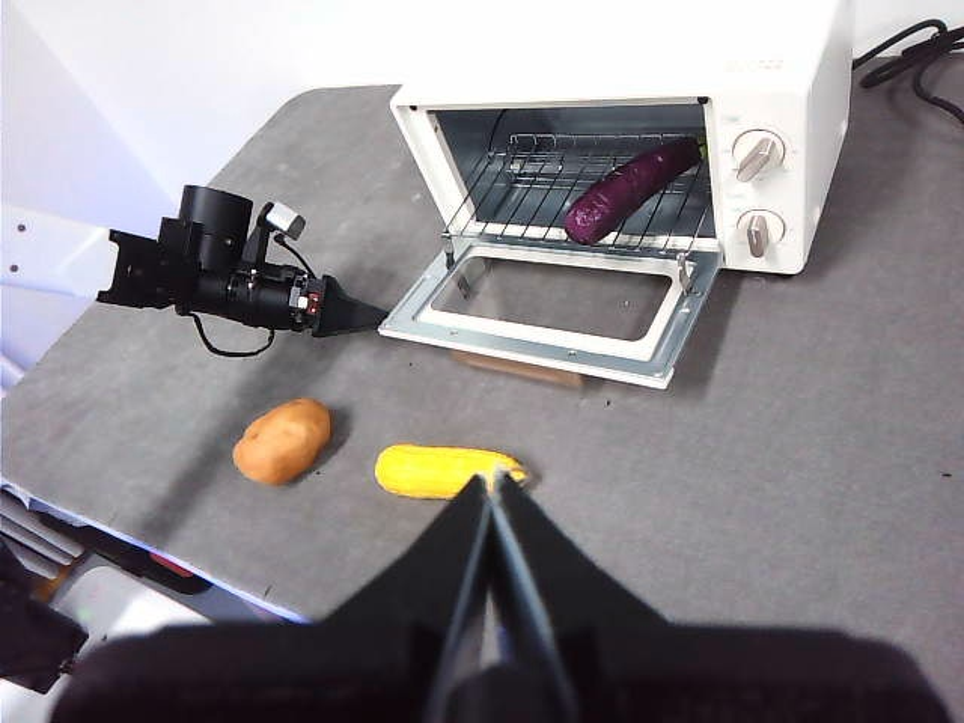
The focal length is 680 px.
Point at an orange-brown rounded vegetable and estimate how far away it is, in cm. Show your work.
Position in the image: (283, 439)
Endpoints: (248, 478), (323, 403)
Apparent span = √((323 − 248)² + (478 − 403)²) = 106 px
Physical span ≈ 9.3 cm
Distance = focal length × physical span ÷ apparent span = 680 × 9.3 ÷ 106 = 59.7 cm
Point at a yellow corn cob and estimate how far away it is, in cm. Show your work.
Position in the image: (445, 470)
Endpoints: (374, 472), (527, 472)
Apparent span = 527 − 374 = 153 px
Physical span ≈ 13.1 cm
Distance = focal length × physical span ÷ apparent span = 680 × 13.1 ÷ 153 = 58.2 cm
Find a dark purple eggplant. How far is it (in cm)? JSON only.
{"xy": [628, 189], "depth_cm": 57.5}
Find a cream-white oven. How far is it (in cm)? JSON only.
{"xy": [785, 74], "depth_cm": 46.4}
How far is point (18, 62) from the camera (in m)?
1.347
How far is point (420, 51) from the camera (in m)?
1.015
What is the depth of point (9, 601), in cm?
53.9
